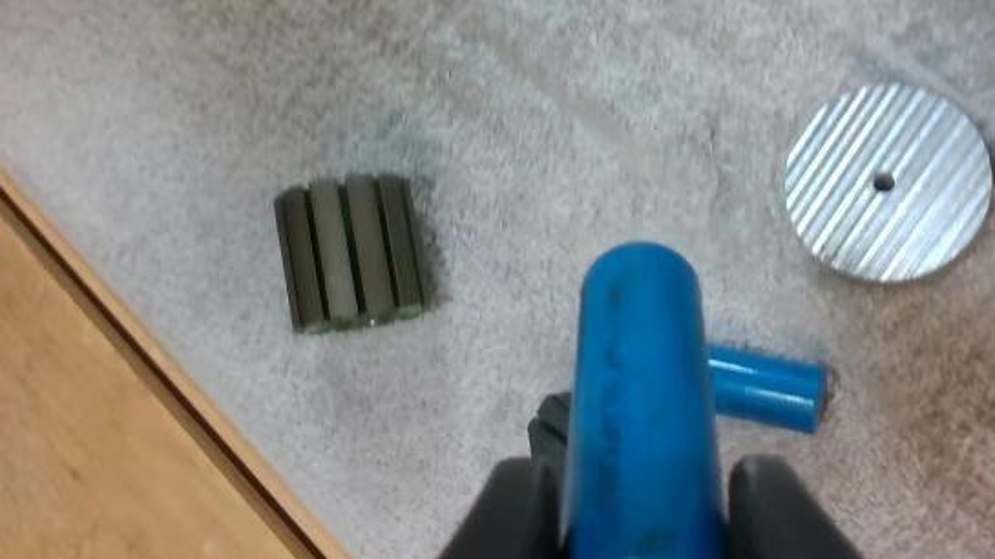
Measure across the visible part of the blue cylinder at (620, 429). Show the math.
True span ≈ 1.6 cm
Endpoints: (569, 433), (713, 422)
Span in the image = √((713 - 569)² + (433 - 422)²) = 144 px
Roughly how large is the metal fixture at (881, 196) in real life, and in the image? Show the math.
True span ≈ 4.9 cm
Endpoints: (843, 273), (933, 93)
Span in the image = √((933 - 843)² + (273 - 93)²) = 201 px
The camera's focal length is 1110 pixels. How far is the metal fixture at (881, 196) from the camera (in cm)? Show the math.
Depth = focal length · true span / span in the image = 1110 · 4.9 / 201 = 27.1 cm
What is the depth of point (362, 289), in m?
0.32
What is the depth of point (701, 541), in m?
0.10
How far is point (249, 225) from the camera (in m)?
0.36
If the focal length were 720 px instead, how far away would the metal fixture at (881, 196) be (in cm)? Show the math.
Depth = focal length · true span / span in the image = 720 · 4.9 / 201 = 17.6 cm
